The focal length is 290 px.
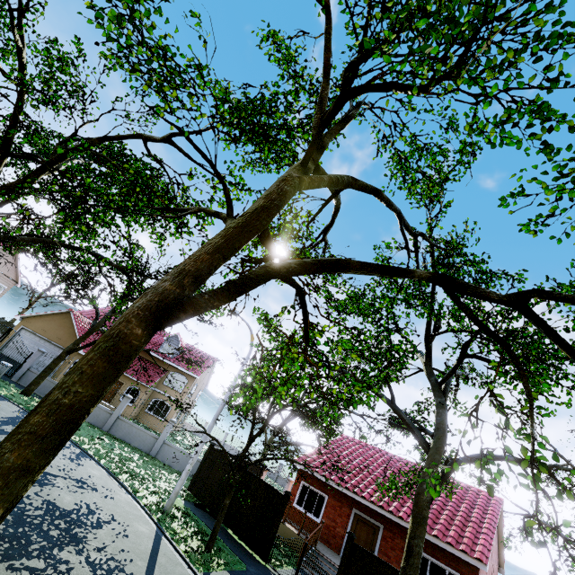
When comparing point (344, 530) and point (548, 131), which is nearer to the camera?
point (548, 131)

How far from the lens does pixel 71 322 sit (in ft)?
86.2

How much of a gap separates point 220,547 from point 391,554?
28.9ft

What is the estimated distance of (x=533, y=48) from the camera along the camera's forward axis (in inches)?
154

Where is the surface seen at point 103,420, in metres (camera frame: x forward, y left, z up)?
(20.00, 12.78, -9.28)

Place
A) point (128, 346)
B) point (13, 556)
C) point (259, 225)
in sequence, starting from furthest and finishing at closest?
1. point (13, 556)
2. point (259, 225)
3. point (128, 346)

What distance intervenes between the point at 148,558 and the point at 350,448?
15.7 metres

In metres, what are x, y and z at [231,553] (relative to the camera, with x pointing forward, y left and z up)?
(11.33, 2.21, -10.50)

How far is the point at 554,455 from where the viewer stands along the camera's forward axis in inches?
156

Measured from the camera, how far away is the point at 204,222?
11266mm

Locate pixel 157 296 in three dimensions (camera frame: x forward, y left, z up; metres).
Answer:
(3.56, 1.61, -0.11)

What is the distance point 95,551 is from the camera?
764 centimetres

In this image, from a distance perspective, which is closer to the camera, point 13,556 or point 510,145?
point 510,145

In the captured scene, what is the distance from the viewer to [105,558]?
24.8 feet

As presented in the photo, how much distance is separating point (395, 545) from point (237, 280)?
57.6ft

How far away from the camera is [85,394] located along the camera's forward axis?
307 centimetres

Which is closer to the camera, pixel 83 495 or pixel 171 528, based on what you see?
pixel 83 495

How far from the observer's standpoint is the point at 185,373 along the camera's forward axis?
31.6 meters

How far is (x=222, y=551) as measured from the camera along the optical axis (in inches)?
440

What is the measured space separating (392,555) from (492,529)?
5073 millimetres

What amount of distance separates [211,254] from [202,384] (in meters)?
37.8

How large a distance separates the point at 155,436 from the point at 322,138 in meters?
21.7

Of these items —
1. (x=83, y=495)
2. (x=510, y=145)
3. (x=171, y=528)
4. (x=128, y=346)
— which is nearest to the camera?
(x=128, y=346)
